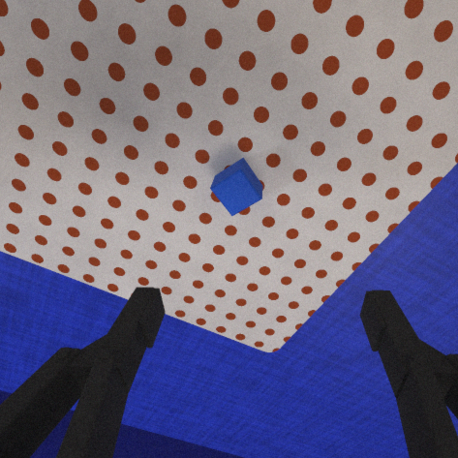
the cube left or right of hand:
left
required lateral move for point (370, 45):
right
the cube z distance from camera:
0.192 meters
